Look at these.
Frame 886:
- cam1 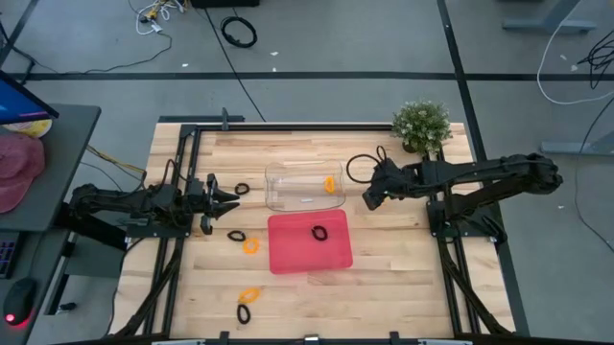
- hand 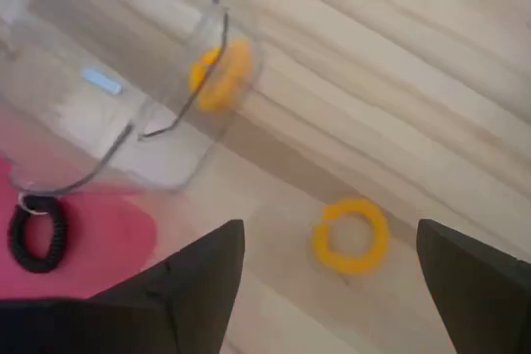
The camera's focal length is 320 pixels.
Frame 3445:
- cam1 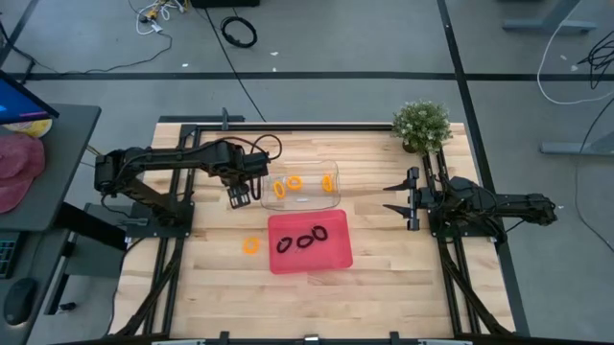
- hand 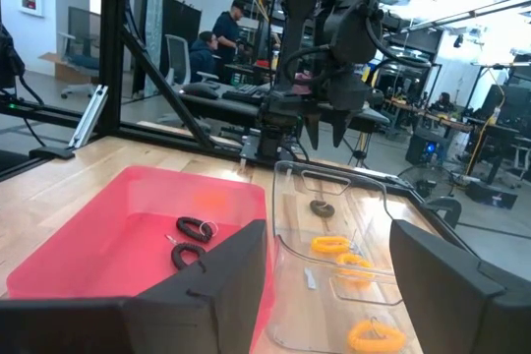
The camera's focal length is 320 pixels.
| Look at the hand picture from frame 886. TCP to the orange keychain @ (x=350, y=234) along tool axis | 4 inches. |
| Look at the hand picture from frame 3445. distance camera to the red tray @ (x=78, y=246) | 12 inches. |
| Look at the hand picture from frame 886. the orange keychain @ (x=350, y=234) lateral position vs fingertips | Right by 1 inch. |
